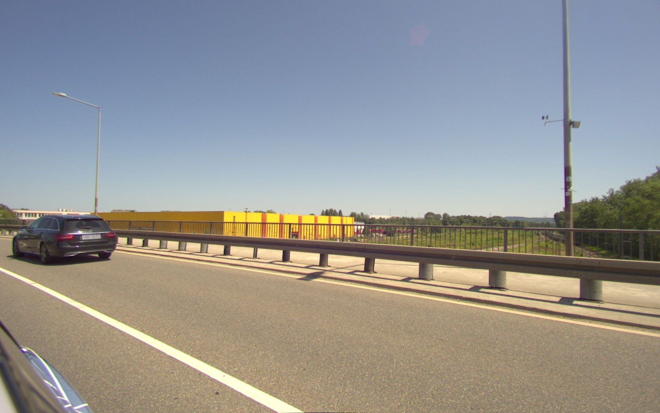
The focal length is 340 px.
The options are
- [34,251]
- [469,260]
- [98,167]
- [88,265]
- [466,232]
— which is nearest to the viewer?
[469,260]

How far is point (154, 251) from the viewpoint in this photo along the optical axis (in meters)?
12.5

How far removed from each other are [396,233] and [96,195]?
71.0 ft

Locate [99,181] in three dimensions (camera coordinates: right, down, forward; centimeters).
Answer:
(-1540, -158, 2339)

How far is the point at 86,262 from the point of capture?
33.4 feet

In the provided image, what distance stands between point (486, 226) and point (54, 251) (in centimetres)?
1167

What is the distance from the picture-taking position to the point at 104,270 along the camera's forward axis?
8599 millimetres

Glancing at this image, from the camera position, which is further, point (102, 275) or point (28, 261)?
point (28, 261)

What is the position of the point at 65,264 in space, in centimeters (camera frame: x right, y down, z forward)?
(-751, 165, 991)

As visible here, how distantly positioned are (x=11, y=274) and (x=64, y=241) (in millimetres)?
1324

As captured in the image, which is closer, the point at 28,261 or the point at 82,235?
the point at 82,235

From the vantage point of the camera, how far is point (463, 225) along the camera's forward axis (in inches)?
354

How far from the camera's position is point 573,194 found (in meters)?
7.78

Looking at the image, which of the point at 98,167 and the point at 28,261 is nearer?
the point at 28,261

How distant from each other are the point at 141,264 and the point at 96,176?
1727cm

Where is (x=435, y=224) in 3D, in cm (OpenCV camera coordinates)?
(307, 52, 955)

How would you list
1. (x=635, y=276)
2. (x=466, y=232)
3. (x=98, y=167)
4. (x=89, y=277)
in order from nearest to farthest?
(x=635, y=276) < (x=89, y=277) < (x=466, y=232) < (x=98, y=167)

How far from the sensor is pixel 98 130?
23.2 meters

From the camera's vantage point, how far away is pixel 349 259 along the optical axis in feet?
31.4

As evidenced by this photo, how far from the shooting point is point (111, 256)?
10675mm

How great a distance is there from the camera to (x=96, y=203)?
75.5 ft

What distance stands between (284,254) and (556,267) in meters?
7.55

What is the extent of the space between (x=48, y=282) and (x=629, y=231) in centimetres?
1201
